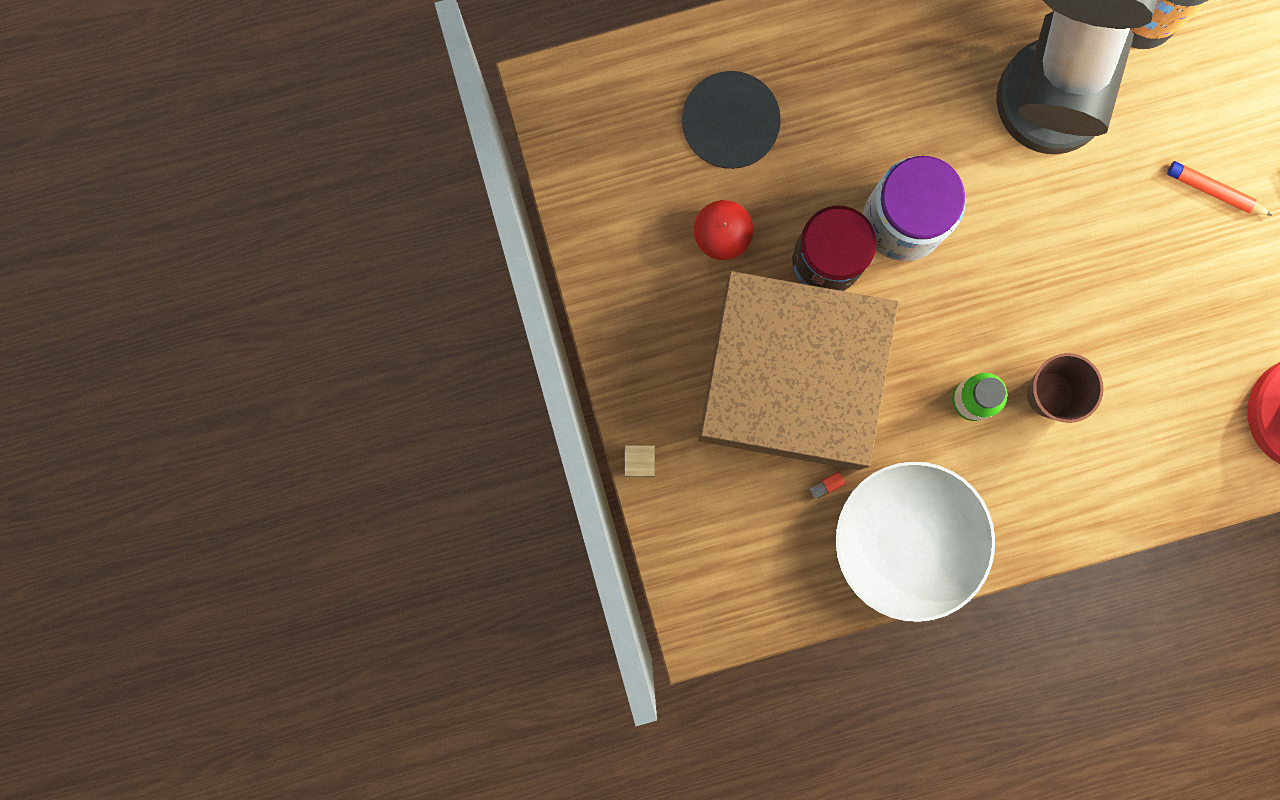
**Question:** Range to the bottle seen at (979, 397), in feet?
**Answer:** Approximately 5.7 feet.

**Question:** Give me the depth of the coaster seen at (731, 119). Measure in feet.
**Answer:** Approximately 6.1 feet.

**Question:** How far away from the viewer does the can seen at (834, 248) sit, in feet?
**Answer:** Approximately 5.7 feet.

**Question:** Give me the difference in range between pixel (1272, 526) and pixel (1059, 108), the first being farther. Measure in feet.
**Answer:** Approximately 2.4 feet.

